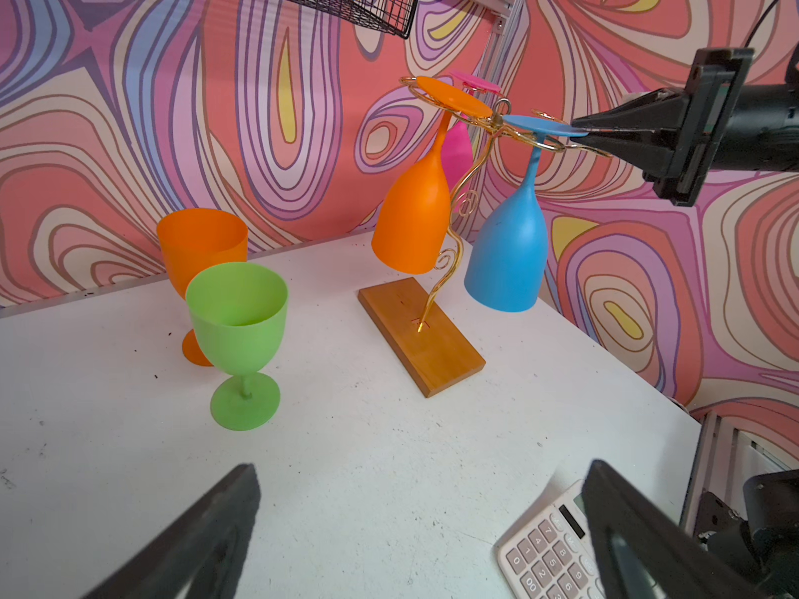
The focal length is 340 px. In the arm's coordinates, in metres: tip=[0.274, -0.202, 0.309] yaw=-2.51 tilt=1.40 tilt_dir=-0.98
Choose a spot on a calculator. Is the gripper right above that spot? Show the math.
Calculator: pixel (547, 558)
Going straight down, the gripper lands: below the picture
Offset right in the picture ≈ 0.226 m
Offset up in the picture ≈ 0.081 m
Picture right, in the arm's axes = (cos(yaw), sin(yaw)) = (cos(-2.51), sin(-2.51)) = (-0.807, -0.590)
Picture up, in the arm's axes = (-sin(yaw), cos(yaw)) = (0.590, -0.807)
Move = offset right * picture right + offset up * picture up = 0.226 * (-0.807, -0.590) + 0.081 * (0.590, -0.807) = (-0.135, -0.199) m
Goal = tip + move = (0.274, -0.202) + (-0.135, -0.199) = (0.139, -0.401) m
Distance to move = sqrt((-0.135)^2 + (-0.199)^2) = 0.240 m
Lined up (within 0.02 m)? 0.240 >= 0.02, so no
